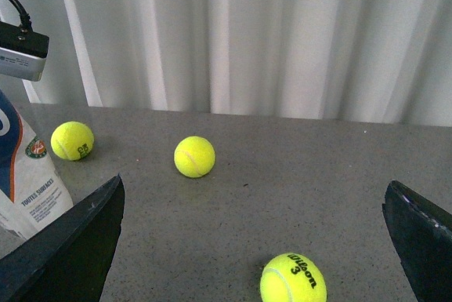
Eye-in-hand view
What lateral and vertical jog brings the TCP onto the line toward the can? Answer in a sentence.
The planar move that aligns the end effector with the can is 205mm to the left and 137mm down.
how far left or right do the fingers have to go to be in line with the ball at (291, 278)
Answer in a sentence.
Taken left-right from the claw, the ball at (291, 278) is located 59mm to the right.
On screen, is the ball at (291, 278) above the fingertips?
No.
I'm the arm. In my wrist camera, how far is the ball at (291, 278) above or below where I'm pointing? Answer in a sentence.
To line the gripper up with the ball at (291, 278) in its own frame, it must move 220mm down.
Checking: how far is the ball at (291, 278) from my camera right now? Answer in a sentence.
Relative to the camera, the ball at (291, 278) sits at a depth of 305mm.
